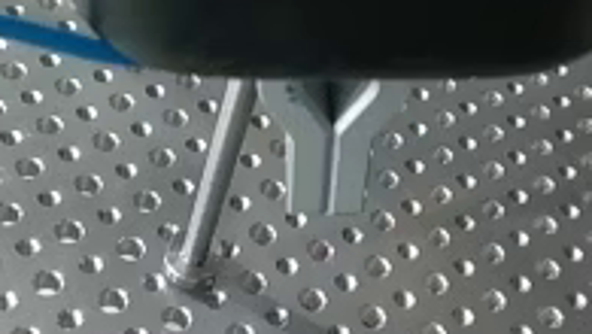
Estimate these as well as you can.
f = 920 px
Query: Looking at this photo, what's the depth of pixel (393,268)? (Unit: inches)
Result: 12.3
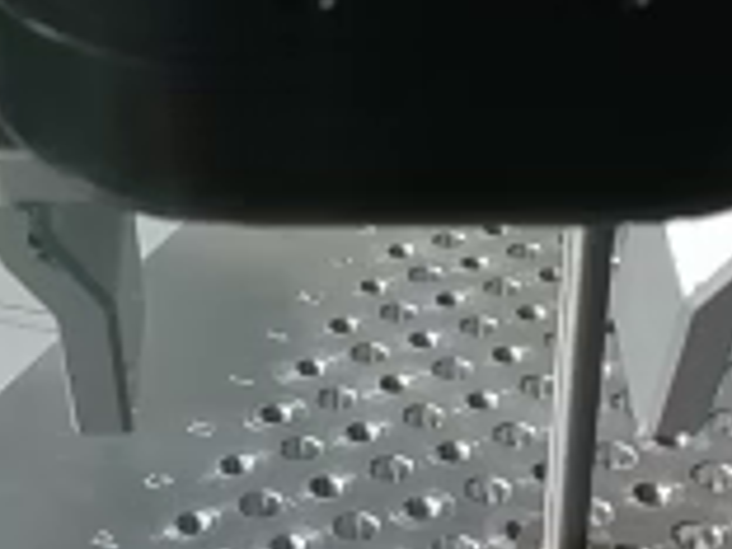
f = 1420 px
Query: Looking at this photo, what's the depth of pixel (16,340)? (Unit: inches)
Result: 64.6
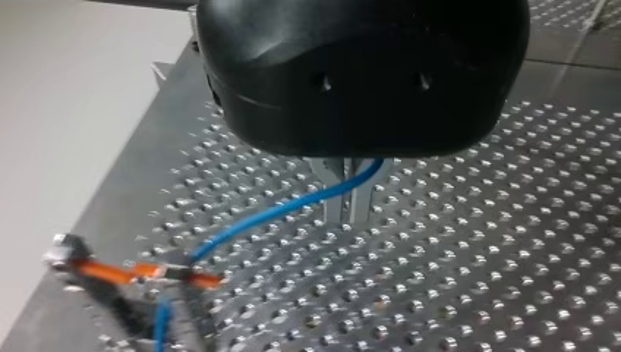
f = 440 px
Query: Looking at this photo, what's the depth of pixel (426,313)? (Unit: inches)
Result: 10.8
